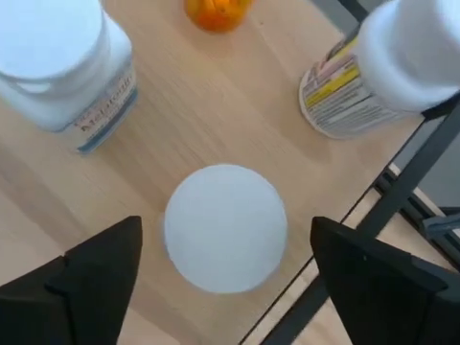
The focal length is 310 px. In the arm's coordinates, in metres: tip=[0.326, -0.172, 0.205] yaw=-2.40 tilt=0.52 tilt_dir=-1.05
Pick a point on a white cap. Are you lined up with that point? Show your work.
White cap: at (225, 206)
Spot straight below the gripper: (231, 228)
Error right in the picture ≈ -0.002 m
Error up in the picture ≈ 0.008 m
Picture right, in the arm's axes = (cos(yaw), sin(yaw)) = (cos(-2.40), sin(-2.40)) = (-0.737, -0.675)
Picture up, in the arm's axes = (-sin(yaw), cos(yaw)) = (0.675, -0.737)
Move = error right × picture right + error up × picture up = -0.002 × (-0.737, -0.675) + 0.008 × (0.675, -0.737) = (0.007, -0.005) m
Goal = tip + move = (0.326, -0.172) + (0.007, -0.005) = (0.333, -0.177) m
Length of the move = √(0.007² + (-0.005)²) = 0.009 m
Lined up (within 0.02 m)? 0.009 < 0.02, so yes
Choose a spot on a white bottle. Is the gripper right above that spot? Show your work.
White bottle: at (50, 57)
Spot straight below the gripper: (231, 228)
Error right in the picture ≈ -0.057 m
Error up in the picture ≈ 0.048 m
Picture right, in the arm's axes = (cos(yaw), sin(yaw)) = (cos(-2.40), sin(-2.40)) = (-0.737, -0.675)
Picture up, in the arm's axes = (-sin(yaw), cos(yaw)) = (0.675, -0.737)
Move = error right × picture right + error up × picture up = -0.057 × (-0.737, -0.675) + 0.048 × (0.675, -0.737) = (0.074, 0.003) m
Goal = tip + move = (0.326, -0.172) + (0.074, 0.003) = (0.400, -0.169) m
Length of the move = √(0.074² + 0.003²) = 0.074 m
Lined up (within 0.02 m)? 0.074 ≥ 0.02, so no
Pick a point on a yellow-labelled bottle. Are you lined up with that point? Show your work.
Yellow-labelled bottle: at (380, 72)
Spot straight below the gripper: (231, 228)
Error right in the picture ≈ 0.064 m
Error up in the picture ≈ 0.063 m
Picture right, in the arm's axes = (cos(yaw), sin(yaw)) = (cos(-2.40), sin(-2.40)) = (-0.737, -0.675)
Picture up, in the arm's axes = (-sin(yaw), cos(yaw)) = (0.675, -0.737)
Move = error right × picture right + error up × picture up = 0.064 × (-0.737, -0.675) + 0.063 × (0.675, -0.737) = (-0.005, -0.090) m
Goal = tip + move = (0.326, -0.172) + (-0.005, -0.090) = (0.321, -0.262) m
Length of the move = √((-0.005)² + (-0.090)²) = 0.090 m
Lined up (within 0.02 m)? 0.090 ≥ 0.02, so no
